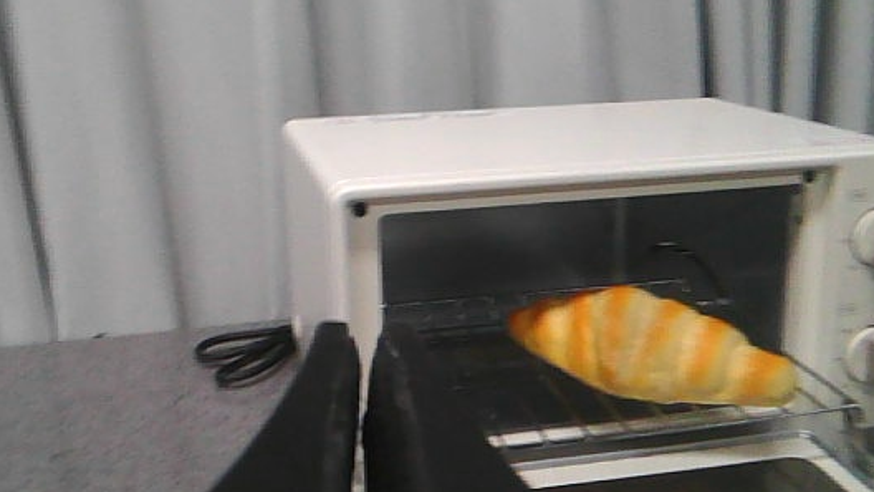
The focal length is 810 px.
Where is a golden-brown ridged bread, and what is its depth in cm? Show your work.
Location: (634, 343)
Endpoints: (637, 398), (669, 301)
Size in the image = sqrt((669 - 637)^2 + (398 - 301)^2) = 102 px
Physical size ≈ 5.9 cm
Depth = focal length * physical size / size in the image = 810 * 5.9 / 102 = 46.9 cm
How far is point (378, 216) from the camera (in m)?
0.42
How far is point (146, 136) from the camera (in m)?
0.69
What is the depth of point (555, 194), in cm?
44.2
